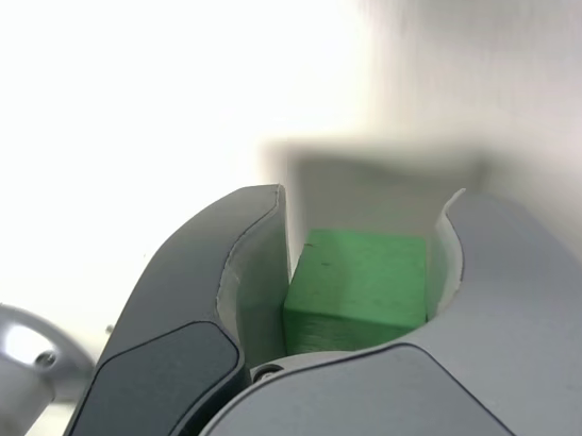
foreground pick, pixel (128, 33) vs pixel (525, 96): Pixel (525, 96).
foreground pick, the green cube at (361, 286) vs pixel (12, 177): The green cube at (361, 286).
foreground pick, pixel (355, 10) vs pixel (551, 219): Pixel (355, 10).
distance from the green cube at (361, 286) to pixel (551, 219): 3.3 inches.
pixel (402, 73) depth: 5.3 inches.
